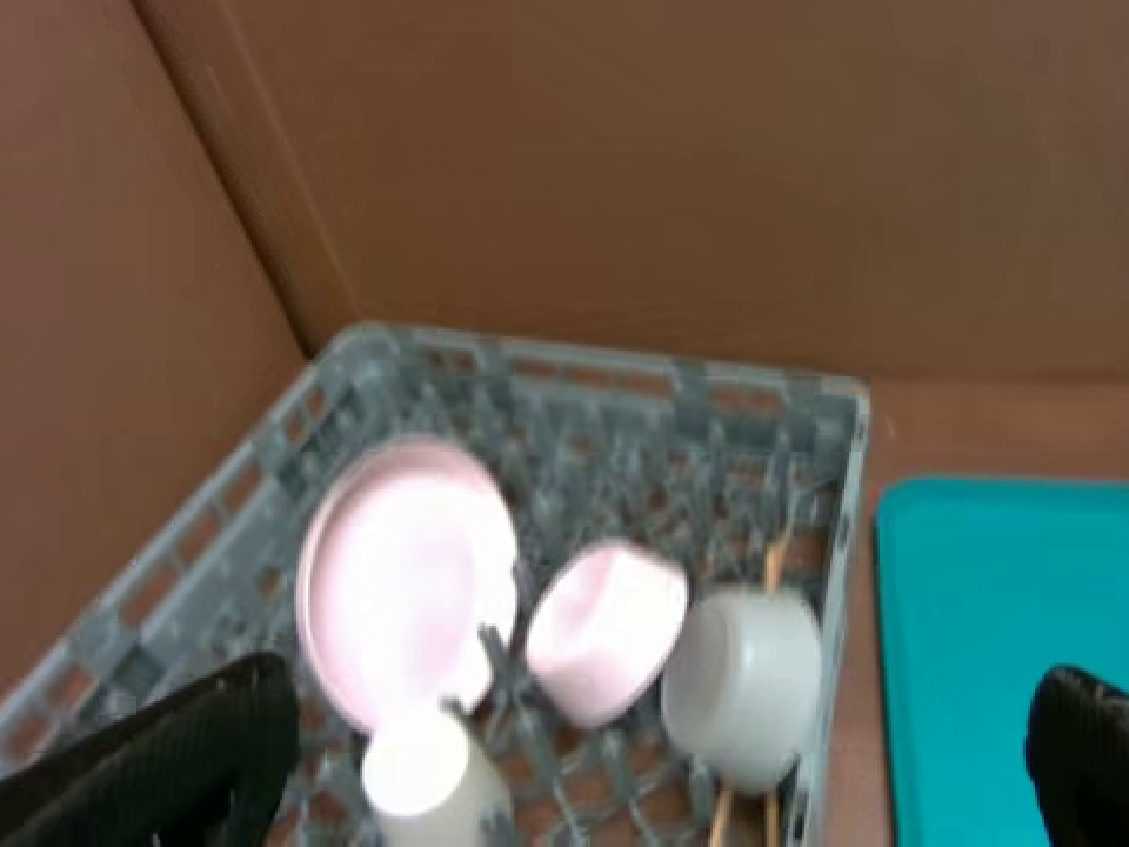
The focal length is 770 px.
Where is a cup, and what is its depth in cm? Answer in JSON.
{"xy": [744, 662], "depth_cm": 41.6}
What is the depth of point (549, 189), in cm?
69.3
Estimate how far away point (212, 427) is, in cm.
74.5
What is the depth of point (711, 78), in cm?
60.1
